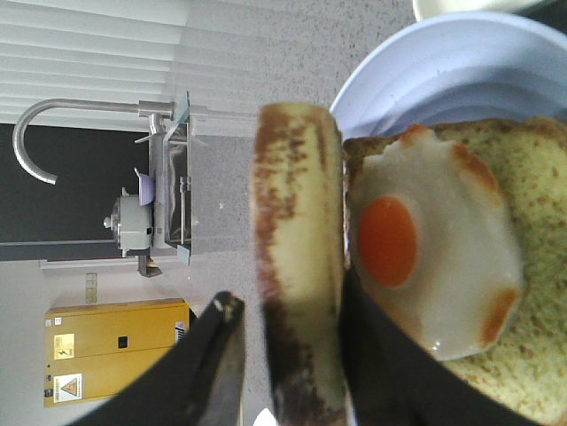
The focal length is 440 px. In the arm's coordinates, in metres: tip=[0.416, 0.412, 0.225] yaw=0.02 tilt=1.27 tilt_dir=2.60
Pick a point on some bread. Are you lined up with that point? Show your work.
Bread: pixel (298, 258)
Spot straight below the gripper: (495, 312)
Error right in the picture: about 0.017 m (measured in the arm's xy plane; from this camera angle, the point appears left of the landing spot)
Error up in the picture: about 0.016 m
Picture right, in the arm's axes = (cos(yaw), sin(yaw)) = (cos(0.02), sin(0.02)) = (1.000, 0.020)
Picture up, in the arm's axes = (-sin(yaw), cos(yaw)) = (-0.020, 1.000)
Move = error right * picture right + error up * picture up = 0.017 * (1.000, 0.020) + 0.016 * (-0.020, 1.000) = (0.017, 0.016) m
New position = tip + move = (0.416, 0.412) + (0.017, 0.016) = (0.433, 0.428) m
Length of the move = sqrt(0.017^2 + 0.016^2) = 0.023 m
Lined up (within 0.02 m)? 0.023 >= 0.02, so no
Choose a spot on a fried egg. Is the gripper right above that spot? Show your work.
Fried egg: pixel (433, 258)
Spot straight below the gripper: (495, 312)
Error right in the picture: about -0.024 m
Error up in the picture: about 0.018 m
Picture right, in the arm's axes = (cos(yaw), sin(yaw)) = (cos(0.02), sin(0.02)) = (1.000, 0.020)
Picture up, in the arm's axes = (-sin(yaw), cos(yaw)) = (-0.020, 1.000)
Move = error right * picture right + error up * picture up = -0.024 * (1.000, 0.020) + 0.018 * (-0.020, 1.000) = (-0.024, 0.018) m
New position = tip + move = (0.416, 0.412) + (-0.024, 0.018) = (0.392, 0.430) m
Length of the move = sqrt((-0.024)^2 + 0.018^2) = 0.030 m
Lined up (within 0.02 m)? 0.030 >= 0.02, so no
